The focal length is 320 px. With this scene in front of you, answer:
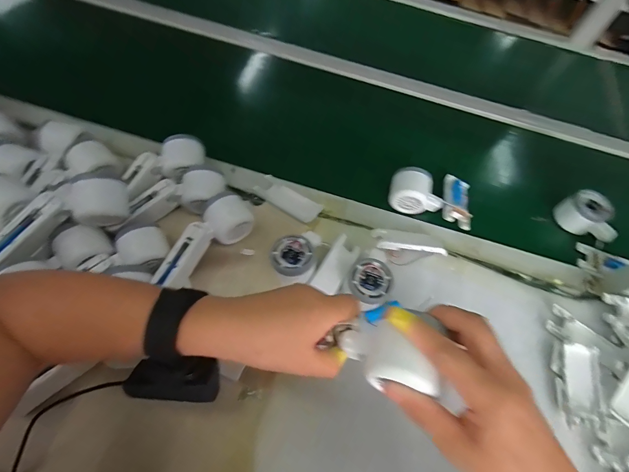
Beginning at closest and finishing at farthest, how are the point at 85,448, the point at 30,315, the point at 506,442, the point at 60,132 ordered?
the point at 506,442 < the point at 30,315 < the point at 85,448 < the point at 60,132

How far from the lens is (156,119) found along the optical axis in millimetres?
880

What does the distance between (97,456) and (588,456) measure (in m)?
0.551

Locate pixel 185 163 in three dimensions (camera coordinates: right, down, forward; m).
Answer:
(-0.186, -0.104, 0.462)

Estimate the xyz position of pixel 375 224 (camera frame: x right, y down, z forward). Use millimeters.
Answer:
(94, -18, 496)

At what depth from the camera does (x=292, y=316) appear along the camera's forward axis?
0.247 meters

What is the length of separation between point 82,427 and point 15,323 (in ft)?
0.630

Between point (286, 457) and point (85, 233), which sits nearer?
point (286, 457)

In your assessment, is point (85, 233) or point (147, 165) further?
point (147, 165)

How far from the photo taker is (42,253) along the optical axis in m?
0.380

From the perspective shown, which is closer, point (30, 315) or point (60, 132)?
point (30, 315)

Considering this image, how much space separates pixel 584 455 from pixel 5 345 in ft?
1.938

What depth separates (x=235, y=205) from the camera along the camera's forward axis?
16.78 inches

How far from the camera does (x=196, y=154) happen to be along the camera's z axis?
0.468m

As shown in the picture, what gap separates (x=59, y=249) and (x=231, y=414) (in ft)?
0.913

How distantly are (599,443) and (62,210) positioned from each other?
27.03 inches

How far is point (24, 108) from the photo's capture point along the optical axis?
1.511 ft

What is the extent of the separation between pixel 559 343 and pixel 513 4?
0.822 metres

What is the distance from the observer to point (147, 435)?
13.90 inches

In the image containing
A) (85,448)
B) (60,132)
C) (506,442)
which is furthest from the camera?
(60,132)

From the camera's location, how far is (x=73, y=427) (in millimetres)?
343

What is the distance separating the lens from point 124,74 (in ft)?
2.356

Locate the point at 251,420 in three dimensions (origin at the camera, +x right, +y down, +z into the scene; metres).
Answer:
(-0.072, 0.209, 0.366)
